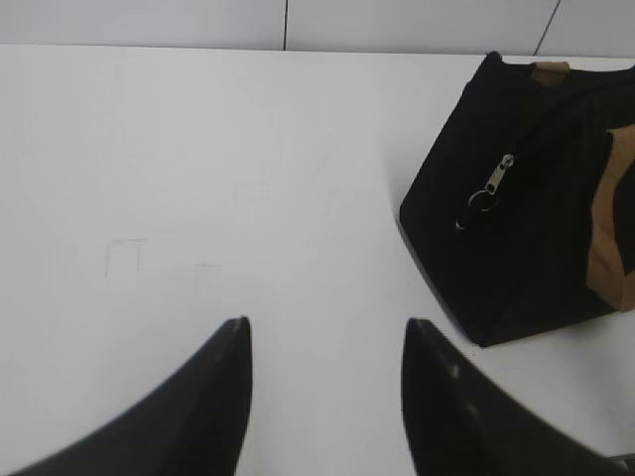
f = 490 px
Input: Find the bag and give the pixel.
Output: (x=526, y=229)
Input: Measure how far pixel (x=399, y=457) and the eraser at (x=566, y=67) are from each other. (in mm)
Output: There isn't an eraser in this view.
